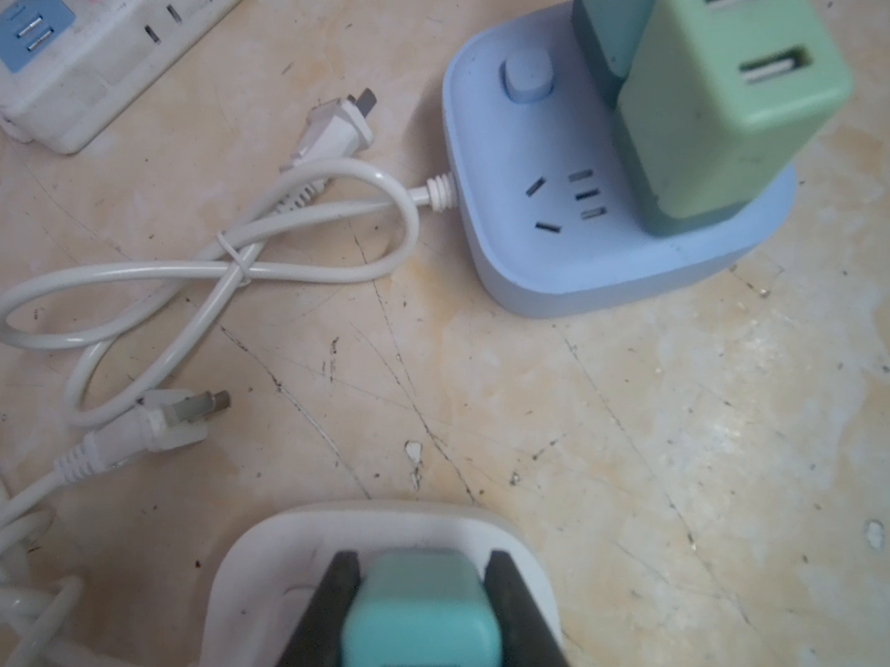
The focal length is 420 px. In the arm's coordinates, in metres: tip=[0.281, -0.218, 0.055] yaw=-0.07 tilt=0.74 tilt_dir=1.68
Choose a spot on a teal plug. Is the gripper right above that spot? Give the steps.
Teal plug: pixel (420, 623)
Where the gripper would land: (420, 575)
Gap right in the image ≈ 0.005 m
Gap up in the image ≈ 0.001 m
Image right, in the arm's axes = (cos(yaw), sin(yaw)) = (cos(-0.07), sin(-0.07)) = (0.998, -0.070)
Image up, in the arm's axes = (-sin(yaw), cos(yaw)) = (0.070, 0.998)
Move = gap right × image right + gap up × image up = 0.005 × (0.998, -0.070) + 0.001 × (0.070, 0.998) = (0.005, 0.001) m
New position = tip + move = (0.281, -0.218) + (0.005, 0.001) = (0.286, -0.217) m
Length of the move = √(0.005² + 0.001²) = 0.005 m
Lined up (within 0.02 m)? 0.005 < 0.02, so yes
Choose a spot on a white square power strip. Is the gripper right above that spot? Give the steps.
White square power strip: pixel (269, 551)
Where the gripper would land: (420, 575)
Gap right in the image ≈ -0.047 m
Gap up in the image ≈ 0.001 m
Image right, in the arm's axes = (cos(yaw), sin(yaw)) = (cos(-0.07), sin(-0.07)) = (0.998, -0.070)
Image up, in the arm's axes = (-sin(yaw), cos(yaw)) = (0.070, 0.998)
Move = gap right × image right + gap up × image up = -0.047 × (0.998, -0.070) + 0.001 × (0.070, 0.998) = (-0.047, 0.004) m
New position = tip + move = (0.281, -0.218) + (-0.047, 0.004) = (0.234, -0.214) m
Length of the move = √((-0.047)² + 0.004²) = 0.047 m
Lined up (within 0.02 m)? 0.047 ≥ 0.02, so no
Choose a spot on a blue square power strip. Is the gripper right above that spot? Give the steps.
Blue square power strip: pixel (527, 239)
Where the gripper would land: (420, 575)
Gap right in the image ≈ 0.030 m
Gap up in the image ≈ 0.085 m
Image right, in the arm's axes = (cos(yaw), sin(yaw)) = (cos(-0.07), sin(-0.07)) = (0.998, -0.070)
Image up, in the arm's axes = (-sin(yaw), cos(yaw)) = (0.070, 0.998)
Move = gap right × image right + gap up × image up = 0.030 × (0.998, -0.070) + 0.085 × (0.070, 0.998) = (0.036, 0.083) m
New position = tip + move = (0.281, -0.218) + (0.036, 0.083) = (0.317, -0.135) m
Length of the move = √(0.036² + 0.083²) = 0.090 m
Lined up (within 0.02 m)? 0.090 ≥ 0.02, so no
